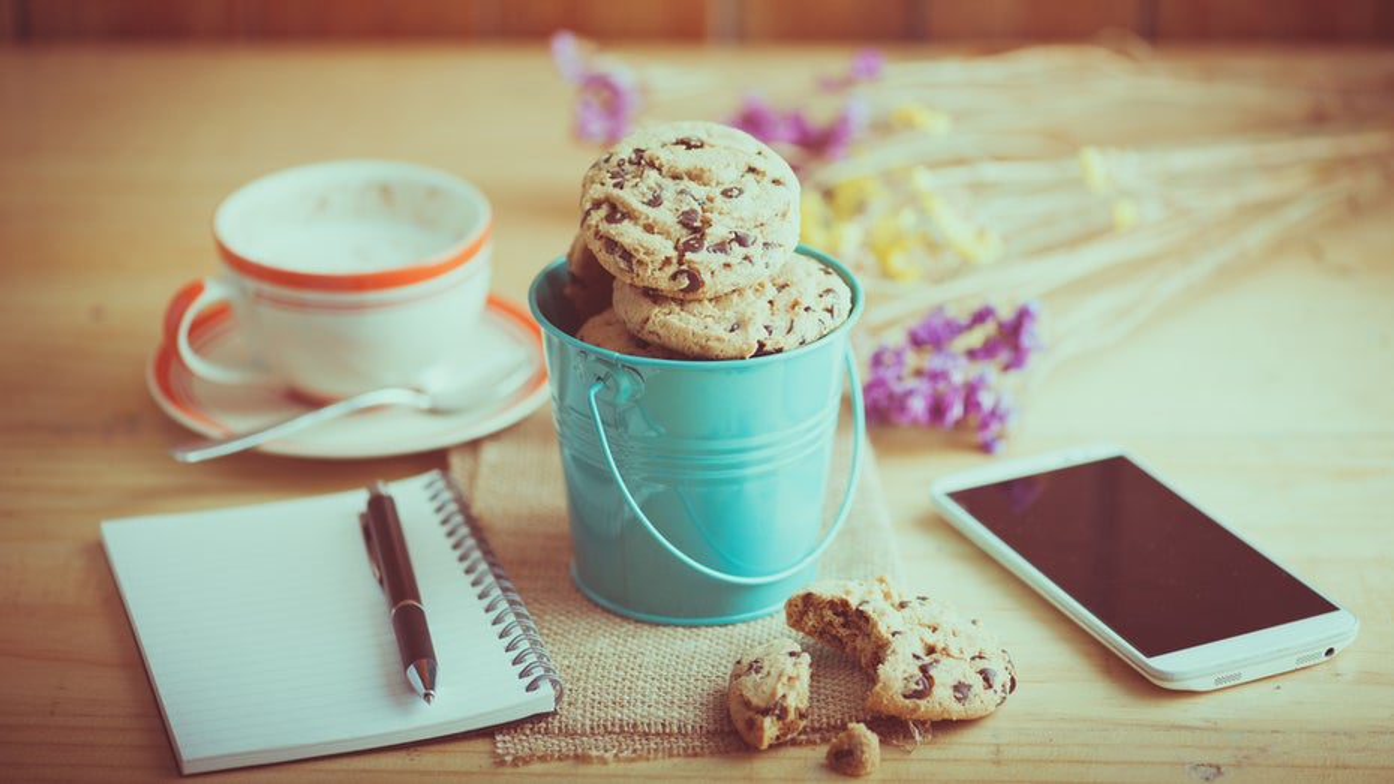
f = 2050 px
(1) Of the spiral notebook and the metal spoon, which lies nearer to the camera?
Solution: The spiral notebook.
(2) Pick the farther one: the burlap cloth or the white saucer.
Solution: The white saucer.
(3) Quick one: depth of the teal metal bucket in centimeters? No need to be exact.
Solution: 57 cm.
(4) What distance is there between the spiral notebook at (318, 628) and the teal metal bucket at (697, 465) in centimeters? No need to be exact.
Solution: 12 cm.
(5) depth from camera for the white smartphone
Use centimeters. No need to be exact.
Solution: 59 cm.
